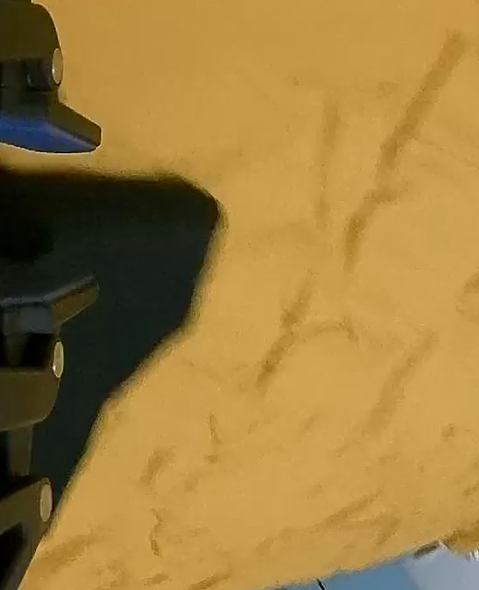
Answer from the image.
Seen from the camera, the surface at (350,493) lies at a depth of 63.1 cm.
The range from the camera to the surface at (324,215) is 29.3 cm.
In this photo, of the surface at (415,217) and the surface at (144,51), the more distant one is the surface at (415,217).
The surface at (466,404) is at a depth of 61.4 cm.
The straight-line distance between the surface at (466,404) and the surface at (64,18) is 56.7 cm.
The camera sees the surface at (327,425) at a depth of 48.1 cm.
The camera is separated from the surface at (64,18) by 14.7 cm.
